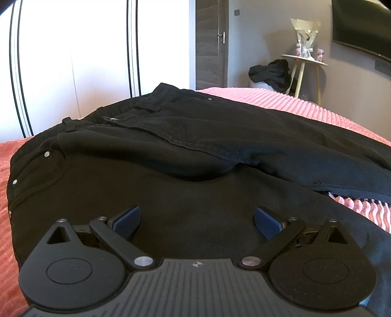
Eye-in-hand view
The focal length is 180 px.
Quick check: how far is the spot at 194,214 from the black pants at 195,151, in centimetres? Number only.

7.2

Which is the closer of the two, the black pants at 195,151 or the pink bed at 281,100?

black pants

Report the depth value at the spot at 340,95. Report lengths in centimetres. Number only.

130.7

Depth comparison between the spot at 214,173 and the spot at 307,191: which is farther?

spot at 214,173

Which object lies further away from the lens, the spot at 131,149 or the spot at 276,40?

spot at 276,40

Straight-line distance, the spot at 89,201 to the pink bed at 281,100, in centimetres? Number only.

49.2

